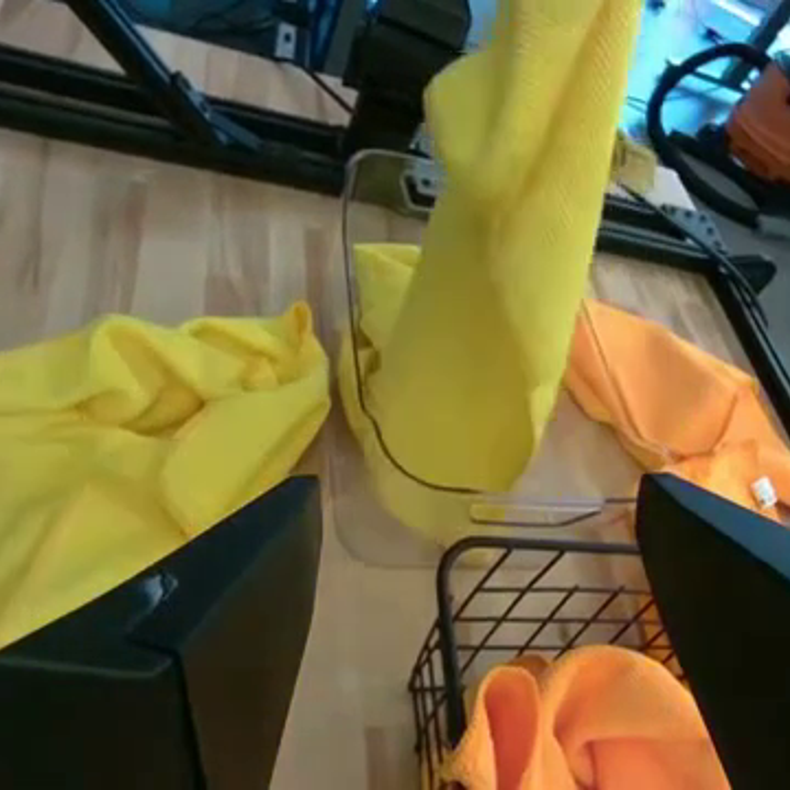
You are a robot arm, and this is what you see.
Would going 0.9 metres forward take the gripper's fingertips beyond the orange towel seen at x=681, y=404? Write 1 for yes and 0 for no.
1
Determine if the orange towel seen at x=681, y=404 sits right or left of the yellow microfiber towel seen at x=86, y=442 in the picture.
right
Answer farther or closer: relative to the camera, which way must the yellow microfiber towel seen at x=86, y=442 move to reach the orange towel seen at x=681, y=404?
farther
